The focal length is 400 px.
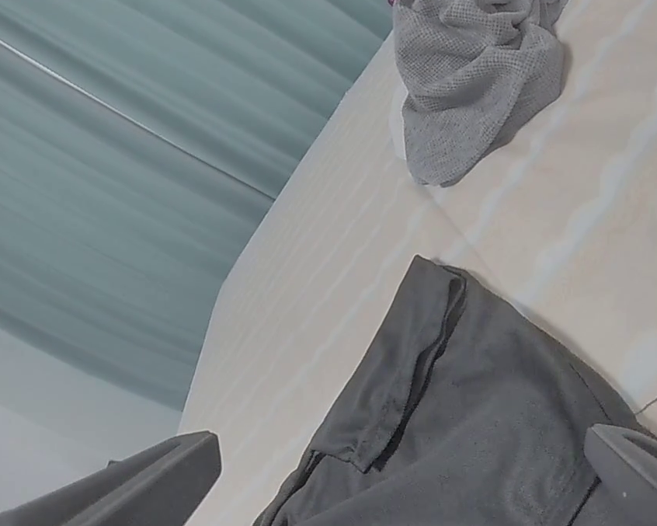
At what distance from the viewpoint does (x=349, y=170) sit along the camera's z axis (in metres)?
0.64

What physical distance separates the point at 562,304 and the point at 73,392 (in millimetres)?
2703

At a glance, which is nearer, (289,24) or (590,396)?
(590,396)

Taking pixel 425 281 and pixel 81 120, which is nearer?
pixel 425 281

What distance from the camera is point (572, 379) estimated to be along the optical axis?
5.45 inches

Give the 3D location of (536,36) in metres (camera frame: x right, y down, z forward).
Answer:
(0.147, -0.165, 0.240)

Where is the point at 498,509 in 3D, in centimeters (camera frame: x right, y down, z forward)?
(6.9, 10.7, 14.7)

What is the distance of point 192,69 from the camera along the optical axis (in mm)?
1404

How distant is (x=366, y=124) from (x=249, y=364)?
1.499 ft

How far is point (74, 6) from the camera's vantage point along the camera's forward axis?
1.25 m

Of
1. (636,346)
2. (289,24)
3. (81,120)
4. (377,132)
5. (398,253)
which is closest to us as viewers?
(636,346)

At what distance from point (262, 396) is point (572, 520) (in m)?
0.43

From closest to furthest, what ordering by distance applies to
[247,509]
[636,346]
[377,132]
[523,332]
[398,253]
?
[636,346]
[523,332]
[398,253]
[247,509]
[377,132]

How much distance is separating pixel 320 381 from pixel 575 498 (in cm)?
27.2

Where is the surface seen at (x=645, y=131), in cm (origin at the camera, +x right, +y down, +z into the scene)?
(15.8, -6.6, 15.7)

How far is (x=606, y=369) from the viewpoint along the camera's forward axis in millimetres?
136

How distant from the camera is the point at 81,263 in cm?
187.8

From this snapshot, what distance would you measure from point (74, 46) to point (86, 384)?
6.126 feet

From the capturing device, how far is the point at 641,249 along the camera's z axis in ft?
0.46

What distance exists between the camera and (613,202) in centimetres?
16.4

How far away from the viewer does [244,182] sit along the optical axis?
1654 mm

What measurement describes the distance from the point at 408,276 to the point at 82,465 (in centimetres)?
258.6

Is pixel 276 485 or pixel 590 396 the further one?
pixel 276 485
